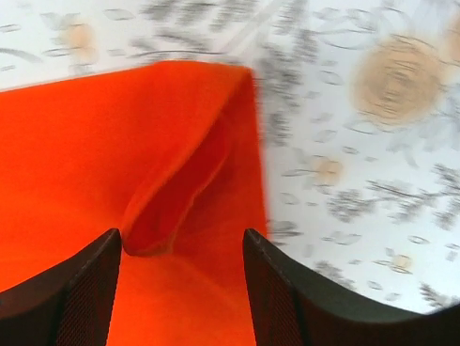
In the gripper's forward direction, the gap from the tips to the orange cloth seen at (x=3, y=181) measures five centimetres.
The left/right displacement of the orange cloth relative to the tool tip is ten centimetres to the left.
